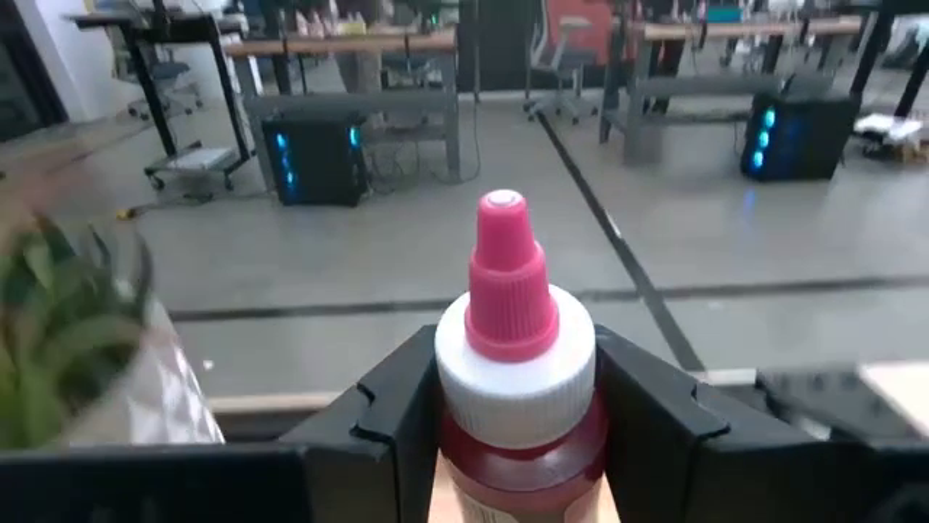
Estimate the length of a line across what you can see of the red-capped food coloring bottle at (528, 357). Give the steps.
Physical size ≈ 2.5 cm
Endpoints: (438, 363), (594, 353)
Size in the image = √((594 - 438)² + (363 - 353)²) = 156 px
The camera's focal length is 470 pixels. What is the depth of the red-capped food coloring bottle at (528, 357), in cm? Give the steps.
Distance from the camera = focal length · physical size / size in the image = 470 · 2.5 / 156 = 7.5 cm
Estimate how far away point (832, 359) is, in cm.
147.9
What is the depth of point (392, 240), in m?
2.338
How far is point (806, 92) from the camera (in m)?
2.522
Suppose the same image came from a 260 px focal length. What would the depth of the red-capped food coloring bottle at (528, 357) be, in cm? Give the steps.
Distance from the camera = focal length · physical size / size in the image = 260 · 2.5 / 156 = 4.2 cm
